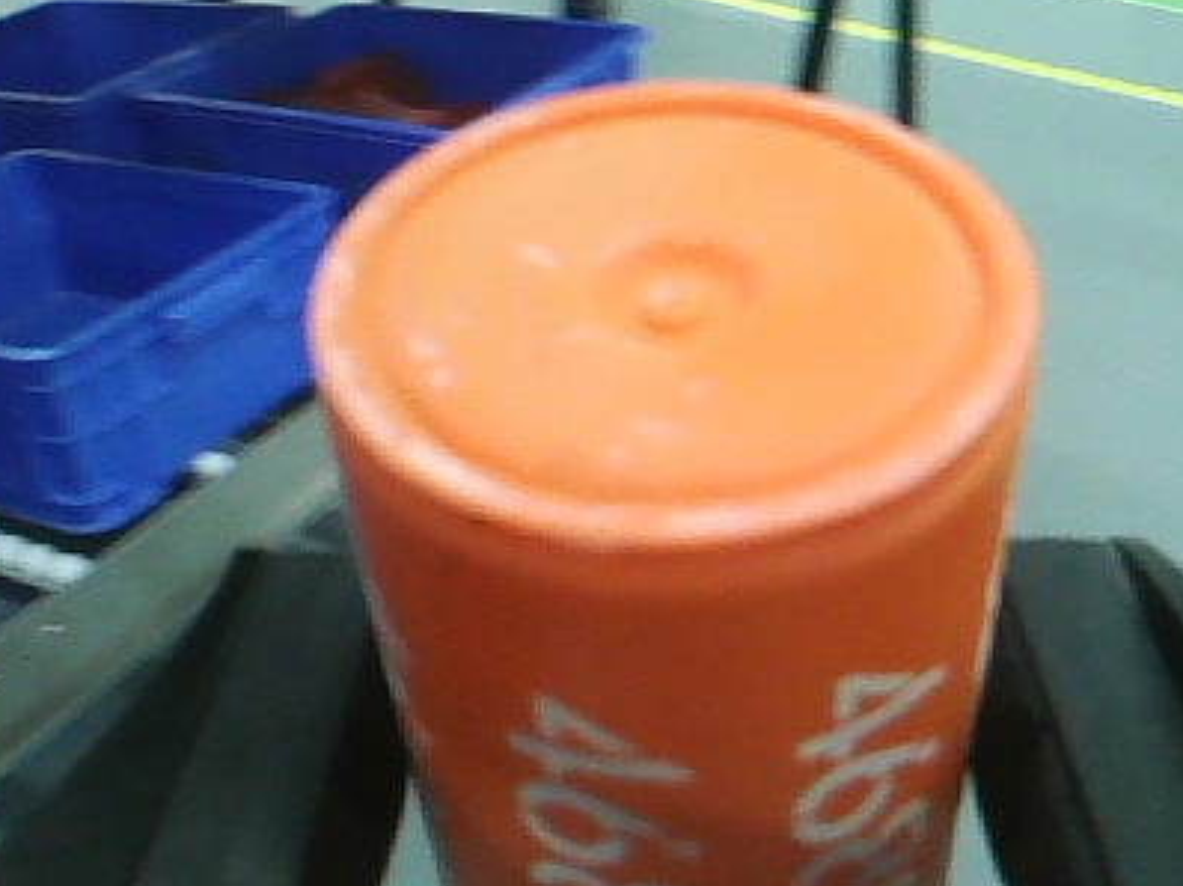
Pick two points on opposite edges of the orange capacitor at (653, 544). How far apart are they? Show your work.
True span ~ 3.9 cm
Edges: (358, 544), (1003, 544)
Span in the image = 1003 - 358 = 645 px
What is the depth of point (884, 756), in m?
0.089
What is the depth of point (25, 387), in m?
1.088
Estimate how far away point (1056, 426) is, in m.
1.760
